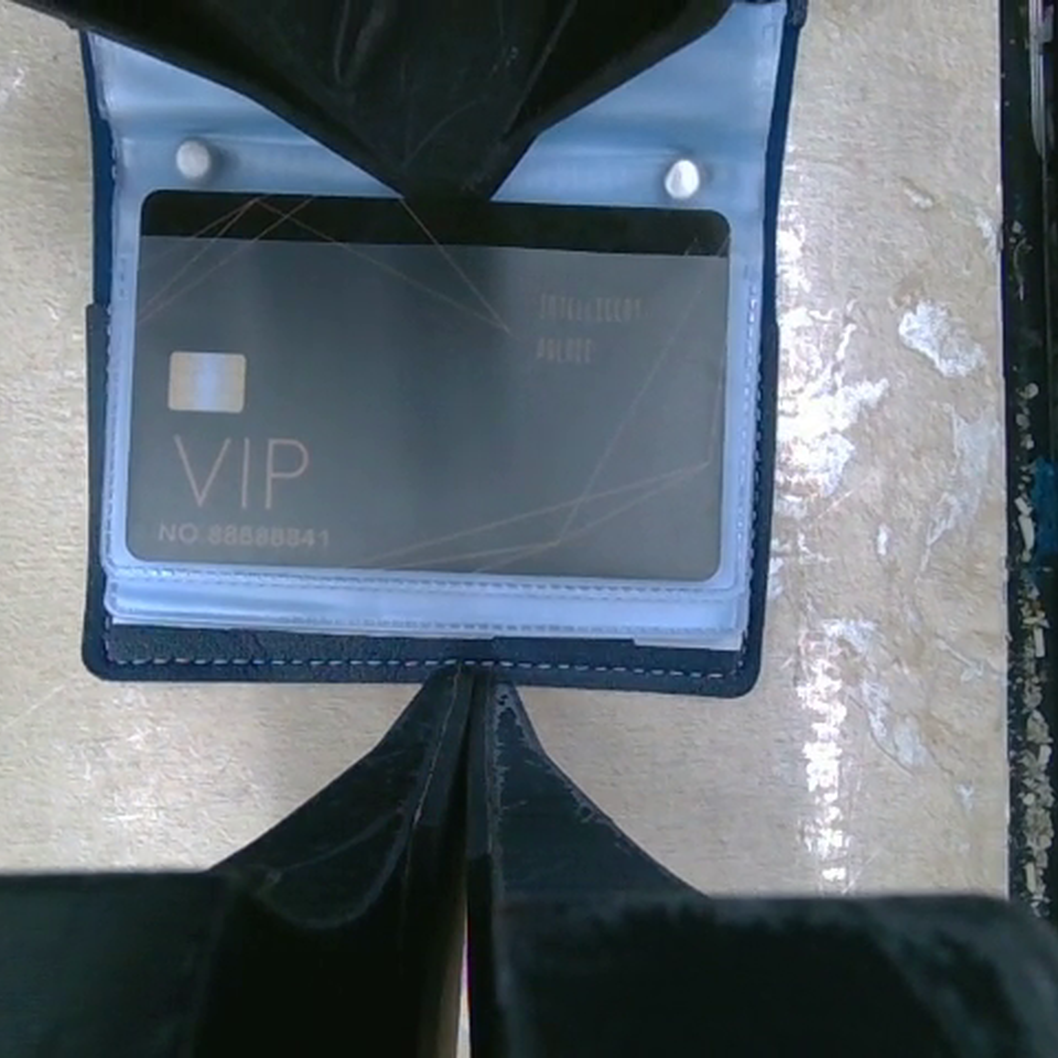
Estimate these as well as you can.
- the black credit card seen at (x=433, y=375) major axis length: 9 cm
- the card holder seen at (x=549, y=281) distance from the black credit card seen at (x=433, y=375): 2 cm
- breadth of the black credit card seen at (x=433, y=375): 5 cm
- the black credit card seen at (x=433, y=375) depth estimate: 14 cm
